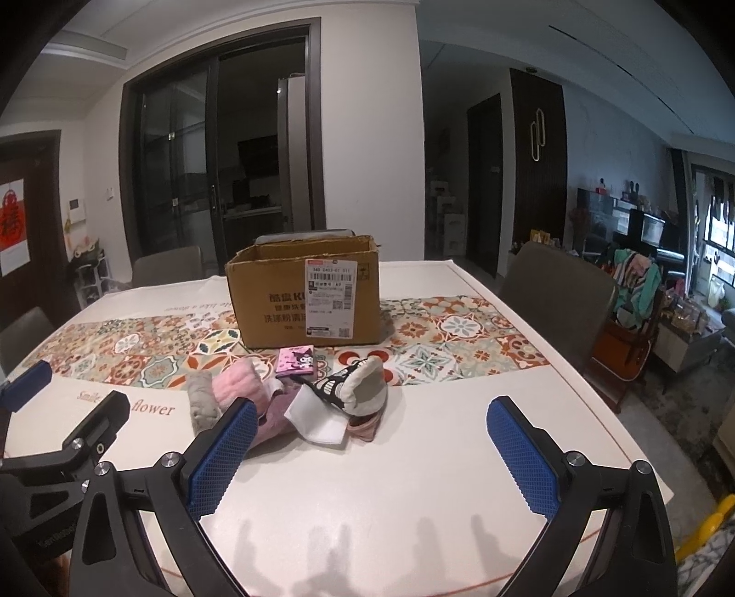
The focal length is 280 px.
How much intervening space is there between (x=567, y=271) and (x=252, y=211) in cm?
356.6

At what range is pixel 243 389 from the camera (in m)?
0.255

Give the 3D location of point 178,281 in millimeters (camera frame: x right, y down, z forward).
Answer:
(-707, -129, 859)

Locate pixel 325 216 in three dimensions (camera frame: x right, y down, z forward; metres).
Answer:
(-0.264, -0.576, 1.556)

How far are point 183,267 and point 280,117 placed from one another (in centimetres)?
129.6

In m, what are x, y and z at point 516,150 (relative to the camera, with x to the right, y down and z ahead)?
(1.332, -1.533, 2.036)

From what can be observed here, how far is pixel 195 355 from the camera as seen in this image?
429mm

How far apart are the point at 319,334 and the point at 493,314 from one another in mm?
339

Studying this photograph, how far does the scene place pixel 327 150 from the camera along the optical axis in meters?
1.383

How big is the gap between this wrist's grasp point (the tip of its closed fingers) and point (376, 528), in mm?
154

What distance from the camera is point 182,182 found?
57.02 inches

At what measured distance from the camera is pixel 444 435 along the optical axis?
28.1 cm

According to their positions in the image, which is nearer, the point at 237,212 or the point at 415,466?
the point at 415,466

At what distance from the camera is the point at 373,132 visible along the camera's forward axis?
1349 mm

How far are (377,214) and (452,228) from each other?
2247 mm

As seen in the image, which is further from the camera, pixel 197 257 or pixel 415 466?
pixel 197 257

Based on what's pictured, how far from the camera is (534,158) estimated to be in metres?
2.015

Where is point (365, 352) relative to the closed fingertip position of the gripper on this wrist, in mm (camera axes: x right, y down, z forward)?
(-10, 19, 302)

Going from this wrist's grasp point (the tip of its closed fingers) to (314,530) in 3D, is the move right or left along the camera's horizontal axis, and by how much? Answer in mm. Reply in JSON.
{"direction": "left", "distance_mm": 49}

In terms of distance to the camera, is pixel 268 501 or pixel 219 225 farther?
pixel 219 225

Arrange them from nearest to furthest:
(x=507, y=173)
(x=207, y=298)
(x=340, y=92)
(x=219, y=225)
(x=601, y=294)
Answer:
1. (x=601, y=294)
2. (x=207, y=298)
3. (x=340, y=92)
4. (x=219, y=225)
5. (x=507, y=173)

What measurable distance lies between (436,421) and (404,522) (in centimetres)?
12.9

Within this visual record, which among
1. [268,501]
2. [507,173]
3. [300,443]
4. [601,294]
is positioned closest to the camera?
[268,501]

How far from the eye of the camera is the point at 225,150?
2.955 m

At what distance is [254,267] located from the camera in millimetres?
380

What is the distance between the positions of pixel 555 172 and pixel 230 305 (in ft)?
9.671

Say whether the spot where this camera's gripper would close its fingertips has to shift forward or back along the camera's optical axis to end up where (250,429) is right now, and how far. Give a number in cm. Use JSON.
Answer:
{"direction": "back", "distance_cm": 3.2}
